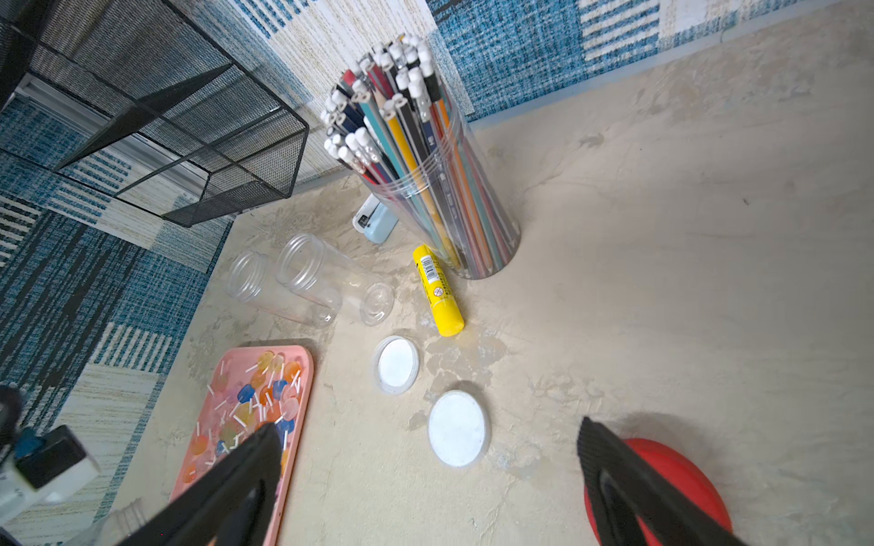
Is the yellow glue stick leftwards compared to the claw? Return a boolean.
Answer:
False
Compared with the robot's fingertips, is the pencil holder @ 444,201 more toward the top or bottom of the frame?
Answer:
Top
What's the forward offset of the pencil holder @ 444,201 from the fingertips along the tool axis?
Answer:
161 millimeters
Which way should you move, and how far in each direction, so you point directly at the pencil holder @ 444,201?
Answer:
Right 8 millimeters and up 29 millimeters
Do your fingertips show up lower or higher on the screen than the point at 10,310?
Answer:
Lower
